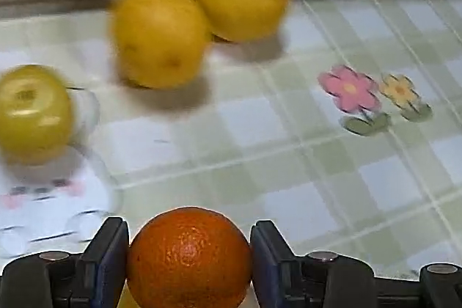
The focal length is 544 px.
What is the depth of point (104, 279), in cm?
10.4
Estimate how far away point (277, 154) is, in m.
0.299
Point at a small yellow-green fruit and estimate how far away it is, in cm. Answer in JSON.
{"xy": [29, 114], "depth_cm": 23.7}
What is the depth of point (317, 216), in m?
0.278
